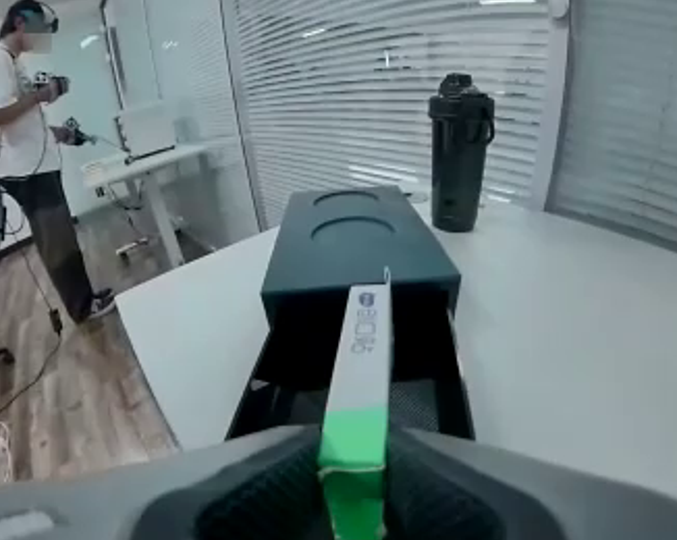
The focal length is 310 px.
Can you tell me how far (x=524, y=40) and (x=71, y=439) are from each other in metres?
1.82

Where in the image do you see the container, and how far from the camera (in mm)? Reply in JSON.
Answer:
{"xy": [351, 239], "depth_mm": 288}

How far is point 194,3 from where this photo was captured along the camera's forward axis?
1032mm

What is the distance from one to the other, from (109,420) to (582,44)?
1749 mm

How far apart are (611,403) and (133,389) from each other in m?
1.53

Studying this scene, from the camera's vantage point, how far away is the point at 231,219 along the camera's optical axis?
163.2 cm

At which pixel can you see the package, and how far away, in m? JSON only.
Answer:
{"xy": [360, 374], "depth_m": 0.119}

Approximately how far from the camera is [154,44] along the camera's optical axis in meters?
1.51

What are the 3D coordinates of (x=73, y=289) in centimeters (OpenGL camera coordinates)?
(-152.4, -10.8, -149.7)

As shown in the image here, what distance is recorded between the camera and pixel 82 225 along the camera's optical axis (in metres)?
3.19

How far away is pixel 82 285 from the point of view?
1542mm

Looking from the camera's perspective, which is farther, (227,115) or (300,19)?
(227,115)

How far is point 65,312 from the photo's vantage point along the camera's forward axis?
1691 millimetres

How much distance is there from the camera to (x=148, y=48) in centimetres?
160.5

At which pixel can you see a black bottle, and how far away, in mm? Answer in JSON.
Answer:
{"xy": [455, 156], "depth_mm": 384}

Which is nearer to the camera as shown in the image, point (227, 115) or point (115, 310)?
point (227, 115)

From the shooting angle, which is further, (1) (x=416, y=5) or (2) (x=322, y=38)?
(2) (x=322, y=38)

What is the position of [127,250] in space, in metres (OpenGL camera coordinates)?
(-1.713, 0.165, -2.278)

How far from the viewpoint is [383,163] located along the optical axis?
75.1 centimetres

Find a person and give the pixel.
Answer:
[28, 146]

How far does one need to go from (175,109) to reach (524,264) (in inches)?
78.12
